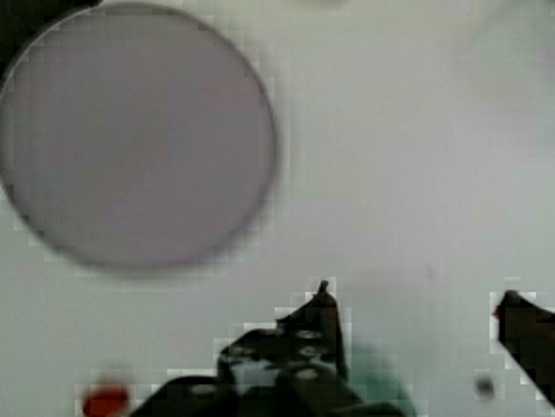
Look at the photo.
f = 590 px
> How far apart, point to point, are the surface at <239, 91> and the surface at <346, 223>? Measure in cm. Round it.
approx 15 centimetres
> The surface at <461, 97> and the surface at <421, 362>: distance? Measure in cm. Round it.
24 centimetres
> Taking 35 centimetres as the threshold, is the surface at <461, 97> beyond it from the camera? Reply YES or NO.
YES.
